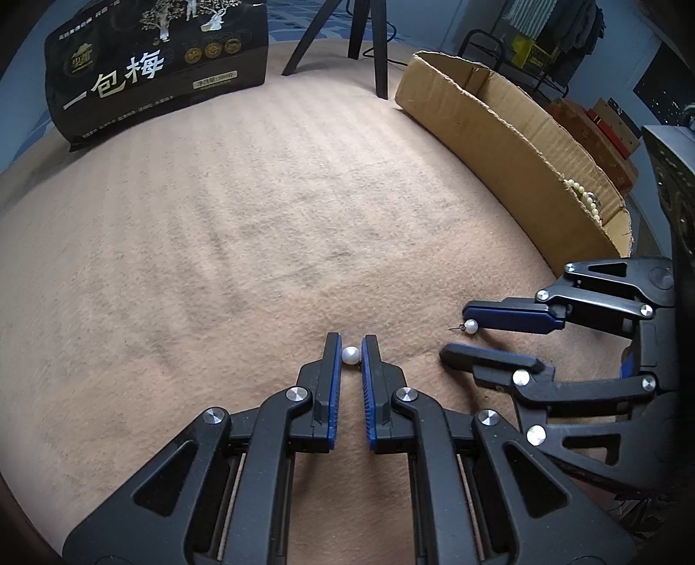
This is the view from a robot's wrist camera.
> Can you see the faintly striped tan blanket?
Yes
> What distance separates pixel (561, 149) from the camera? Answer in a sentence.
That's 8.9 inches.
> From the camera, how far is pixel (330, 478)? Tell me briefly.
Depth: 3.8 inches.
